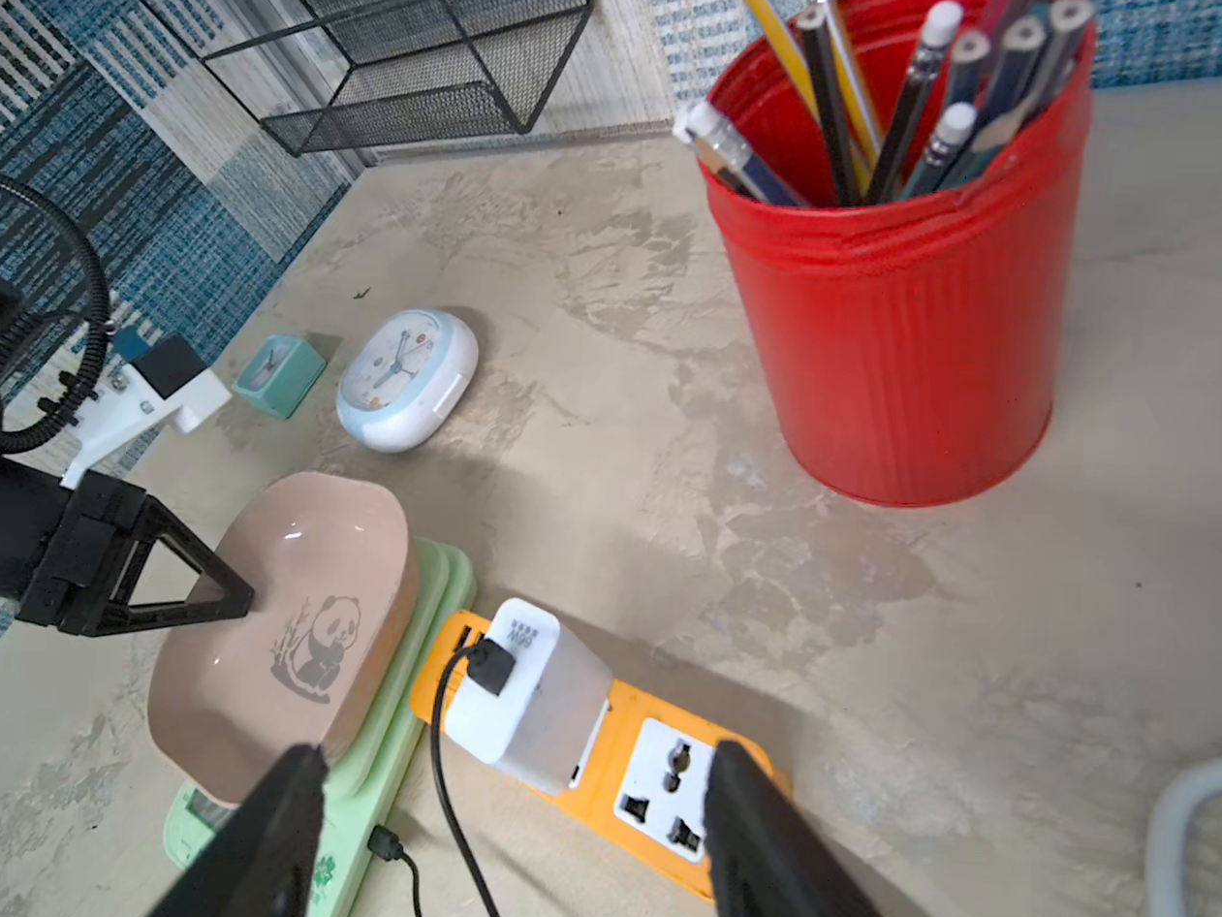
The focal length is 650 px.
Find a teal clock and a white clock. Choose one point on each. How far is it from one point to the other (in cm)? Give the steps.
Teal clock: at (280, 377), depth ~ 54.5 cm
White clock: at (406, 382), depth ~ 44.5 cm
Difference in the image plane ~ 12.2 cm
Depth difference = 54.5 - 44.5 = 10.0 cm
Straight-line distance = sqrt(difference in the image plane**2 + depth difference**2) = sqrt(12.2**2 + 10.0**2) = 15.8 cm
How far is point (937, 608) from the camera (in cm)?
25.0
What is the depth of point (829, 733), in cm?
24.6
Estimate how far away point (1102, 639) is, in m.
0.222
